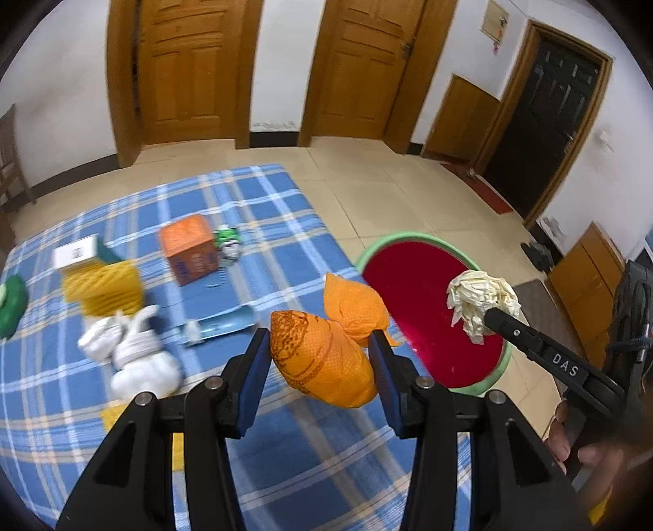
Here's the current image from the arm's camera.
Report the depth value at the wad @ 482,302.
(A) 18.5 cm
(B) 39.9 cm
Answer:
(A)
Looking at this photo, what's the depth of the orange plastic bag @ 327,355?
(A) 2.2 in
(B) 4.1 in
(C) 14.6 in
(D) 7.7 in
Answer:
(B)
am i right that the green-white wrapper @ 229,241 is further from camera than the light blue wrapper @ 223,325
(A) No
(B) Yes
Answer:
(B)
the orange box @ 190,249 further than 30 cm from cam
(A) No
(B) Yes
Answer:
(A)
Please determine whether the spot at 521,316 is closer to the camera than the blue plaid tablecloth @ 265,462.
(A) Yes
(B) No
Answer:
(B)
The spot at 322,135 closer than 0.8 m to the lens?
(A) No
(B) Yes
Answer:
(A)
